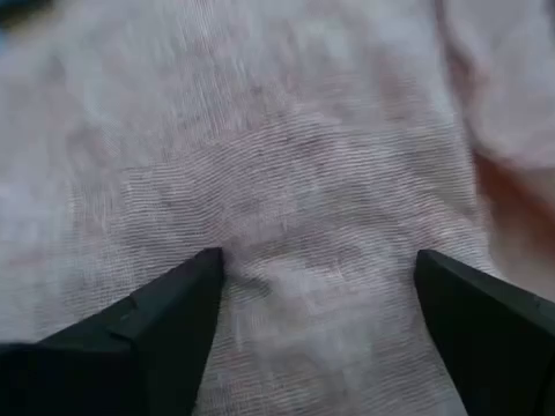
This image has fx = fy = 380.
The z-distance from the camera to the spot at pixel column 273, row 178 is ten centimetres.
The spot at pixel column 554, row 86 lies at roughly twelve centimetres from the camera.
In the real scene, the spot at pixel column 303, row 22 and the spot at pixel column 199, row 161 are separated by five centimetres, point to point.
